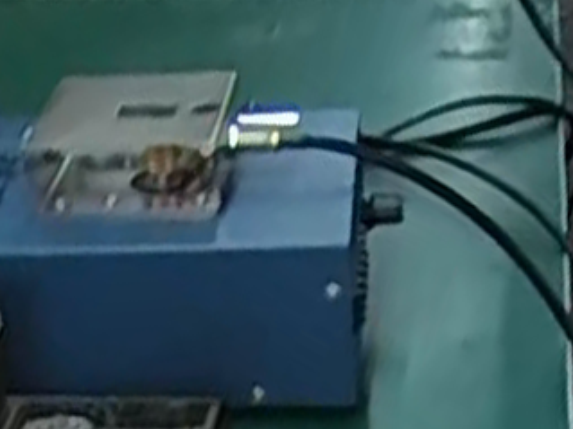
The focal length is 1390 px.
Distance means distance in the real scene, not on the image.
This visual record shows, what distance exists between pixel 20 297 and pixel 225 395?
77 mm

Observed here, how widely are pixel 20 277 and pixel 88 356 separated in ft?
0.119

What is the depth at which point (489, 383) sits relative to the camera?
19.57 inches

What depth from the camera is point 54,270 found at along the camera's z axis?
1.505 feet

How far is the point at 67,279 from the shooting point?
0.459 m

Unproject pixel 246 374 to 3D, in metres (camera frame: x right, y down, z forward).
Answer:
(-0.013, 0.055, 0.474)

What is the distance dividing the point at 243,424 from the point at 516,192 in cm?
19.6

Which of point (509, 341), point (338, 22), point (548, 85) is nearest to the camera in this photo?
point (509, 341)

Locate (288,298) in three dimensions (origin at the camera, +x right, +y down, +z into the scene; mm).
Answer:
(1, 28, 457)

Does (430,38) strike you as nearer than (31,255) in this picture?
No

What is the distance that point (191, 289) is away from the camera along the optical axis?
45.8 centimetres

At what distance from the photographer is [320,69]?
0.852m

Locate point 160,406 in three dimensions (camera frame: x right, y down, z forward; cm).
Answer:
(-4.2, 6.5, 46.9)

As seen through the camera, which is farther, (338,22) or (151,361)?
(338,22)

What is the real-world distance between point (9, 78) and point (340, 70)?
0.252m

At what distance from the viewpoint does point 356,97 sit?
33.14 inches

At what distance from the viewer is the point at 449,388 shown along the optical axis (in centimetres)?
49.6

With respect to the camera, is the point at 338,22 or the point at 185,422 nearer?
the point at 185,422

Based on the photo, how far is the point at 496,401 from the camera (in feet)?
1.614

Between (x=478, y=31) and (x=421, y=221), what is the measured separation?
259 mm

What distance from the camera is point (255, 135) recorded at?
1.632 feet

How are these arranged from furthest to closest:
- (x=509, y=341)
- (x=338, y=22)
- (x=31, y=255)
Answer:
(x=338, y=22) > (x=509, y=341) > (x=31, y=255)

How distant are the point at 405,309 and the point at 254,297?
0.146 meters
